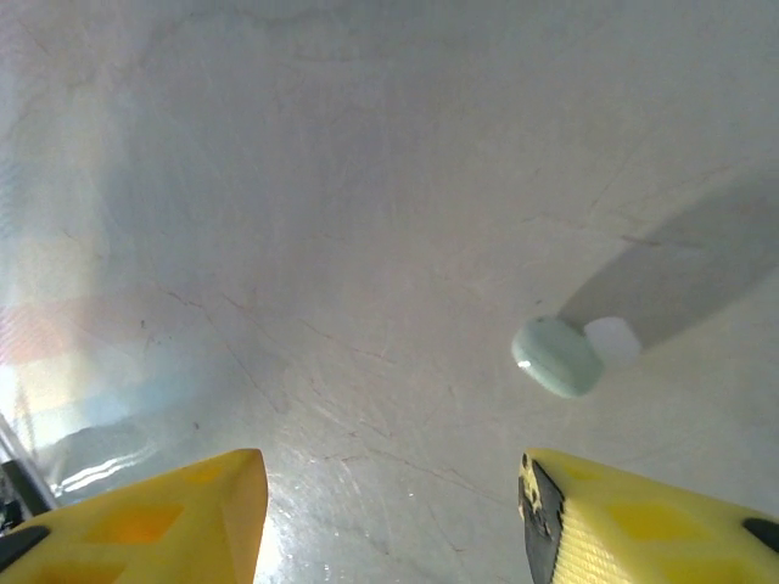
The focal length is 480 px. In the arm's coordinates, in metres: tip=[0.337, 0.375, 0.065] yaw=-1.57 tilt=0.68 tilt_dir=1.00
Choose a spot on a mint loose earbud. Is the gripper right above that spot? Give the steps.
Mint loose earbud: at (558, 357)
Spot straight below the gripper: (493, 399)
Gap right in the image ≈ 0.018 m
Gap up in the image ≈ 0.015 m
Image right, in the arm's axes = (cos(yaw), sin(yaw)) = (cos(-1.57), sin(-1.57)) = (0.001, -1.000)
Image up, in the arm's axes = (-sin(yaw), cos(yaw)) = (1.000, 0.001)
Move = gap right × image right + gap up × image up = 0.018 × (0.001, -1.000) + 0.015 × (1.000, 0.001) = (0.015, -0.018) m
New position = tip + move = (0.337, 0.375) + (0.015, -0.018) = (0.352, 0.357) m
Distance to move = √(0.015² + (-0.018)²) = 0.023 m
Lined up (within 0.02 m)? 0.023 ≥ 0.02, so no
